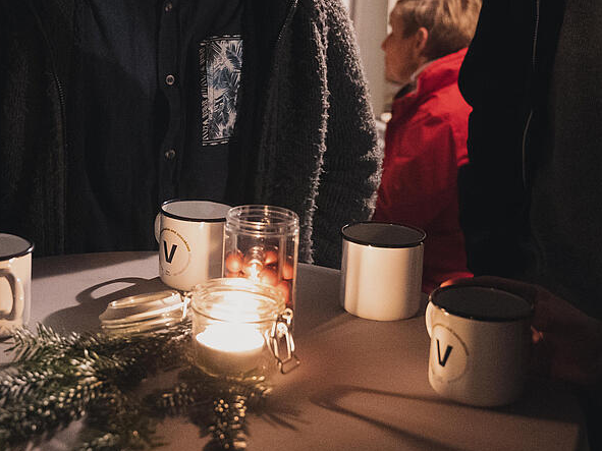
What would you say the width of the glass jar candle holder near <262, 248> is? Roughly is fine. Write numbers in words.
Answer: seven centimetres
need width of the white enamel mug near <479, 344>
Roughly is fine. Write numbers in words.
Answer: eight centimetres
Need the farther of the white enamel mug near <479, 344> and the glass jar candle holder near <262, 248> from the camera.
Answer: the glass jar candle holder
